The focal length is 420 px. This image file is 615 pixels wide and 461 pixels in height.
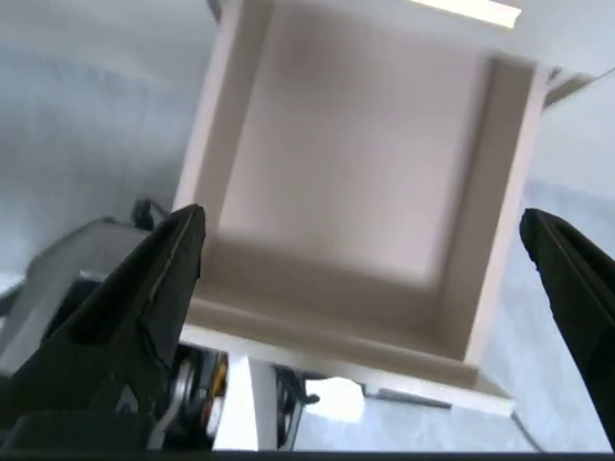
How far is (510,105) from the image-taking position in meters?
0.45

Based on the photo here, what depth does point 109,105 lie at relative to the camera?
922mm

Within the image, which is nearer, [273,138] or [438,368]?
[438,368]

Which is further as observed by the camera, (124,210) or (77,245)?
(124,210)

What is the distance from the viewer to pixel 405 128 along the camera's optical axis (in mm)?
535

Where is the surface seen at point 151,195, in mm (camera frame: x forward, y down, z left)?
(924, -77, 336)

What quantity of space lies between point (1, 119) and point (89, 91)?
200 mm

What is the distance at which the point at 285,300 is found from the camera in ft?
1.81

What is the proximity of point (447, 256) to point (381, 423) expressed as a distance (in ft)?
1.82

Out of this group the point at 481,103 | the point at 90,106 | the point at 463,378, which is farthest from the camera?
the point at 90,106

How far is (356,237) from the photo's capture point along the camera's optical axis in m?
0.55

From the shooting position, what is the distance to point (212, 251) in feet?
1.84

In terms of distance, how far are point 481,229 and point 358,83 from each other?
0.801 ft

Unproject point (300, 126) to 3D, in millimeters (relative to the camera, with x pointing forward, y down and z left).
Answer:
(544, -137, 8)

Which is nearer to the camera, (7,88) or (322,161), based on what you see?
(322,161)

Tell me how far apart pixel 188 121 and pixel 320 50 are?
0.46 m

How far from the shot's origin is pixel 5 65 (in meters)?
0.94

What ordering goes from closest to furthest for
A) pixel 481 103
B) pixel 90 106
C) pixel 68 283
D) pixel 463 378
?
pixel 463 378, pixel 481 103, pixel 68 283, pixel 90 106

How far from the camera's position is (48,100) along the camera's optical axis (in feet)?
3.06

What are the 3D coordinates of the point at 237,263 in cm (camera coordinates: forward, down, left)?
(56.3, 4.4, 9.2)

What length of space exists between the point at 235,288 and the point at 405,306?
22.7 centimetres

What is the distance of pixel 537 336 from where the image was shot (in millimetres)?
906

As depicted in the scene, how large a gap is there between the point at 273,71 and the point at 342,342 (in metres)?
0.35
